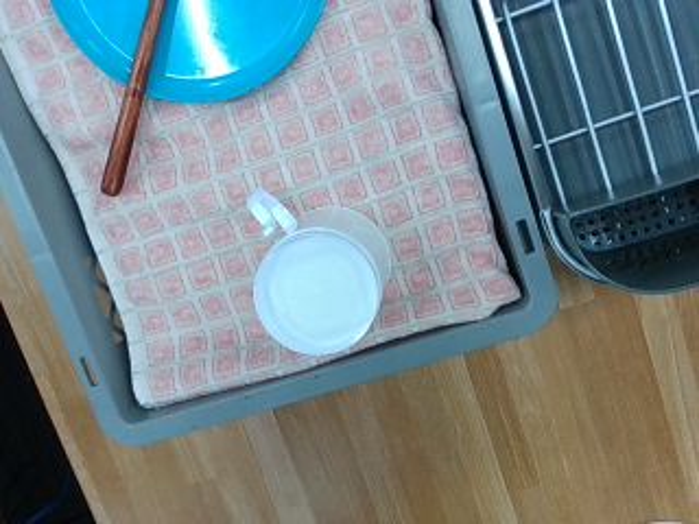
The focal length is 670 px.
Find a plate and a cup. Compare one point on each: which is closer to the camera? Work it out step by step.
Plate: at (197, 40), depth: about 40.0 cm
Cup: at (320, 289), depth: about 34.9 cm
Depths: 34.9 < 40.0
Closer to the camera: cup
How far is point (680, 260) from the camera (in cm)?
39.1
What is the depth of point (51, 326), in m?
0.551
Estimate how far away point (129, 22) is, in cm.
40.2
